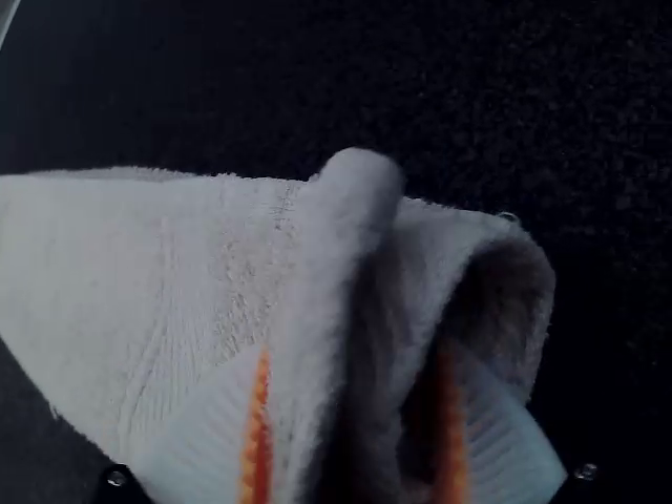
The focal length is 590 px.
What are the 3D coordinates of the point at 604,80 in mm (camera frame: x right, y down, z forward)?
(52, -37, 100)

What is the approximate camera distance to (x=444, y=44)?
128 millimetres

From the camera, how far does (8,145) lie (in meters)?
0.407

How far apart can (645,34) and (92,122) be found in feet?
0.844

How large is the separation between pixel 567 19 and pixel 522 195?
4.2cm

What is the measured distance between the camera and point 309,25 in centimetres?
16.3

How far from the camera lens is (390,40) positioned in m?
0.140

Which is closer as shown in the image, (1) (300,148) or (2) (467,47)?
(2) (467,47)

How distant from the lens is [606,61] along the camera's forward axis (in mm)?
100

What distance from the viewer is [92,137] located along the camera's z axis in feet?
0.854

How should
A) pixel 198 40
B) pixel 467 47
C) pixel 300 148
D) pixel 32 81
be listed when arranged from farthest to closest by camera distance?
pixel 32 81
pixel 198 40
pixel 300 148
pixel 467 47

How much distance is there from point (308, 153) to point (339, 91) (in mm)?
19

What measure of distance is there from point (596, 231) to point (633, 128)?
22mm

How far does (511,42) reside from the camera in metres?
0.116

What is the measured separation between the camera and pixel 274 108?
165mm

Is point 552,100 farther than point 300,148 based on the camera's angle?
No

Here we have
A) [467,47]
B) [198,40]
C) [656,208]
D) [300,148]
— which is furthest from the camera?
[198,40]

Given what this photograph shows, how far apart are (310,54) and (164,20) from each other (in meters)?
0.117

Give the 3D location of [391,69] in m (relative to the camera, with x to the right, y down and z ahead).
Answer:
(0.012, -0.048, 0.138)

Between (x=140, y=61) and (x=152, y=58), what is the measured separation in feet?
0.045

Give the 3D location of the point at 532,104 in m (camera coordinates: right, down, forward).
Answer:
(0.039, -0.033, 0.111)

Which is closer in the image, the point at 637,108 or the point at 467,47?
the point at 637,108

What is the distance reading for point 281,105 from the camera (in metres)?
0.163
